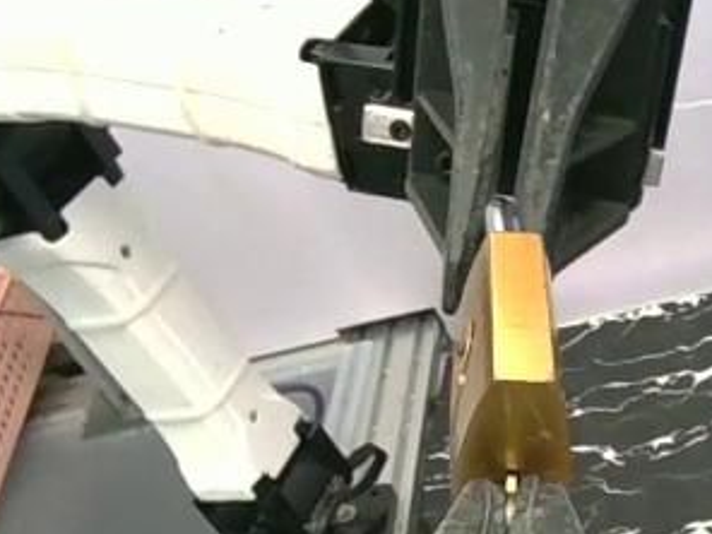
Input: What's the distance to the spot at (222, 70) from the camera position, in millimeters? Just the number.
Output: 416
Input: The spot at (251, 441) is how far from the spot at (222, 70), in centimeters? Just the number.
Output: 26.2
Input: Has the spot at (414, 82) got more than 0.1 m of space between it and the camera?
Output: Yep
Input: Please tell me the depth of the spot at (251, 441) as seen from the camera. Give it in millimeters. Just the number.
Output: 613
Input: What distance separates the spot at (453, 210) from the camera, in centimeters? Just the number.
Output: 21.0
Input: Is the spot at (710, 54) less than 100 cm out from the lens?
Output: Yep
